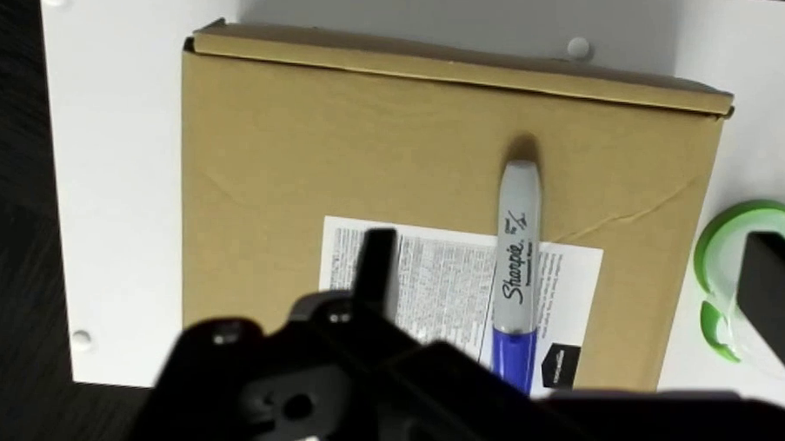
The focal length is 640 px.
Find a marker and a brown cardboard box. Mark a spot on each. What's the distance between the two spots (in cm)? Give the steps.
Marker: at (519, 195), depth ≈ 29.3 cm
Brown cardboard box: at (349, 126), depth ≈ 29.4 cm
Difference in the image plane ≈ 8.5 cm
Depth difference = 29.4 - 29.3 = 0.1 cm
Straight-line distance = √(difference in the image plane² + depth difference²) = √(8.5² + 0.1²) = 8.5 cm
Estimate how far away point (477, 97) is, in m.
0.291
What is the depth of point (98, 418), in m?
1.164
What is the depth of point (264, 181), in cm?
30.1
